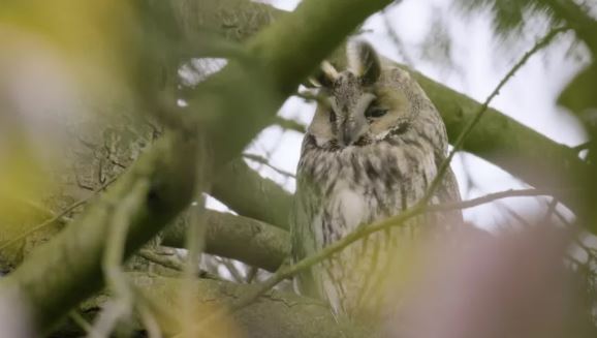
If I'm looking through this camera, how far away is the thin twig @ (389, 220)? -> 159.9 centimeters.
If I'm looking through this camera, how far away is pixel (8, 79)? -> 127.9 centimeters.
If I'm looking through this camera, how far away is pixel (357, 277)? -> 237.4 centimeters.
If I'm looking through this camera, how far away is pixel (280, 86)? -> 150.2 centimeters.
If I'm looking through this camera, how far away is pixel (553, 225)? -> 133.4 centimeters.
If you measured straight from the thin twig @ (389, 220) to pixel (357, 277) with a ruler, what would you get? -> 78.3 centimeters.
